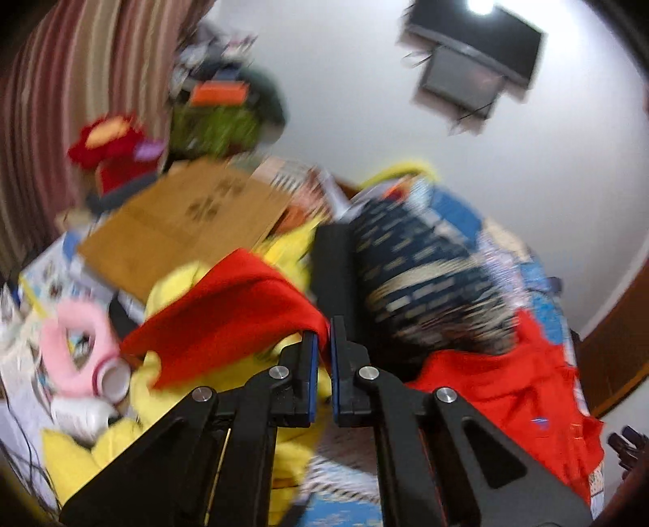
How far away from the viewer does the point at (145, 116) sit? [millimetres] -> 928
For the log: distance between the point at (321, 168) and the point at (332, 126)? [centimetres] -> 27.8
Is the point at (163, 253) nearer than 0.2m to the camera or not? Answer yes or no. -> No.
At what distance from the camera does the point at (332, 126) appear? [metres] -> 1.299
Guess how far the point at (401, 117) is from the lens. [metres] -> 1.145
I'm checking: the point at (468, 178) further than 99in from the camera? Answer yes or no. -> No.
